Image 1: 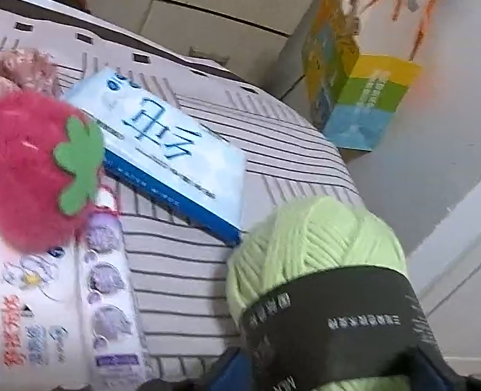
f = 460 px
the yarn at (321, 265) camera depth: 7 inches
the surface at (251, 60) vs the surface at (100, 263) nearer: the surface at (100, 263)
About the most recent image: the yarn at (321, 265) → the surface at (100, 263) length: 3 inches
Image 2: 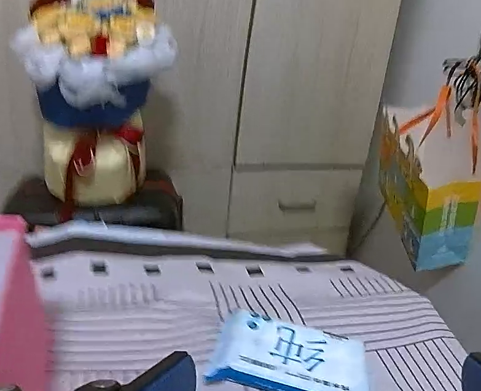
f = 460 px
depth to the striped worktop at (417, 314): 17 inches
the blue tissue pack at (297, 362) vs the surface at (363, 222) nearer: the blue tissue pack at (297, 362)
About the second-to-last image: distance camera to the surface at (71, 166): 6 inches
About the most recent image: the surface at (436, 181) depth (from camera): 26 inches
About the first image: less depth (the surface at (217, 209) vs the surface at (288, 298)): the surface at (288, 298)
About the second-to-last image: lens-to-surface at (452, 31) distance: 25 inches
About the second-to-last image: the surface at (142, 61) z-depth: 15 inches
